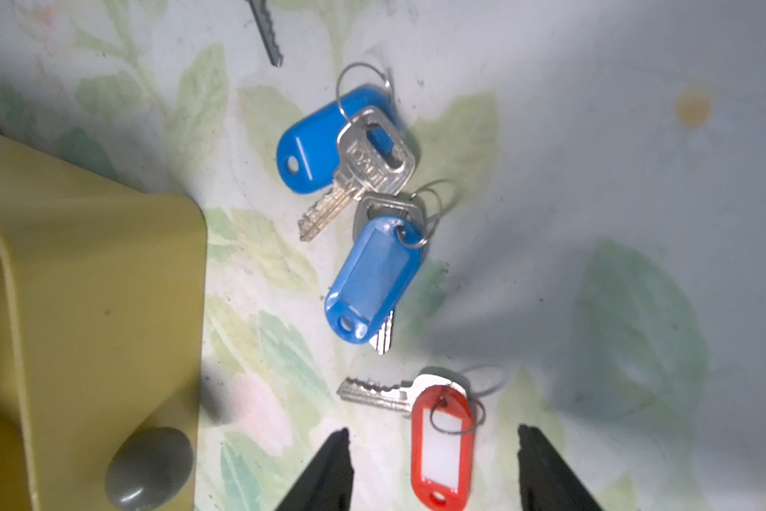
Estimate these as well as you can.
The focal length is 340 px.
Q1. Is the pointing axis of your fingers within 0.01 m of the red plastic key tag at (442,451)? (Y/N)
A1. N

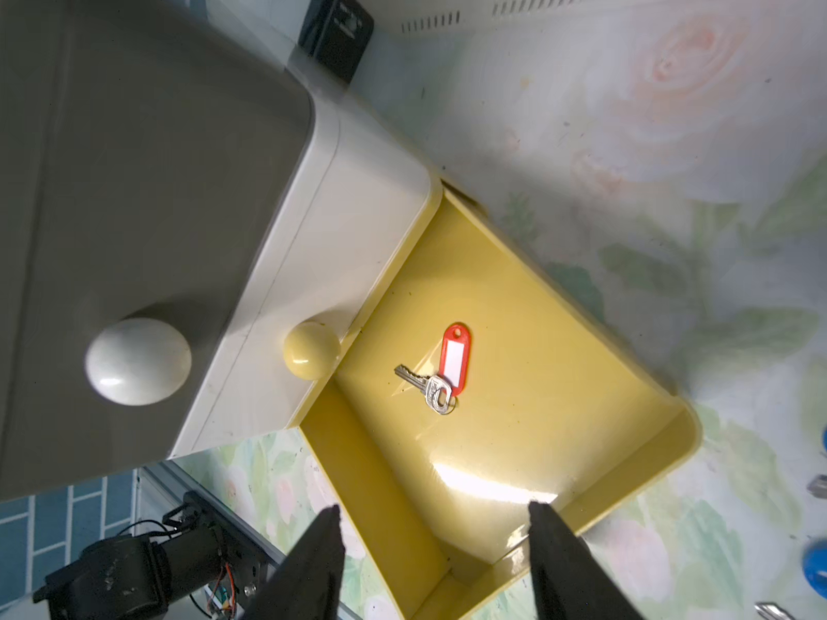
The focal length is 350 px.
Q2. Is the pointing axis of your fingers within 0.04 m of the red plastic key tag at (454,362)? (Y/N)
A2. N

